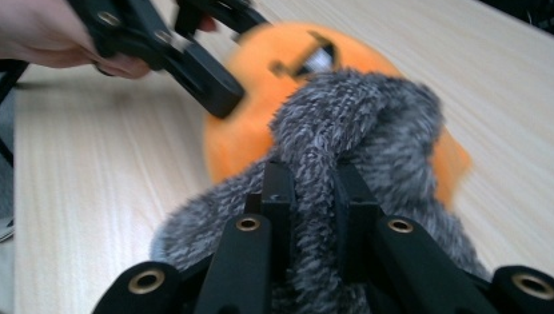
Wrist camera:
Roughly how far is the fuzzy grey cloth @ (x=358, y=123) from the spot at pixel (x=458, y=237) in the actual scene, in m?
0.046 m

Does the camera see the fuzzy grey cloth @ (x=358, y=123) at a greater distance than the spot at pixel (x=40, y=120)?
No

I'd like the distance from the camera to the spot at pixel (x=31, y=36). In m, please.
0.180 m

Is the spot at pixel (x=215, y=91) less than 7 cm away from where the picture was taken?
No

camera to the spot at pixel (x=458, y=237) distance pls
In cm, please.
8.7 cm

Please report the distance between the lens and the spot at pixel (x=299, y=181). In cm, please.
8.7 cm

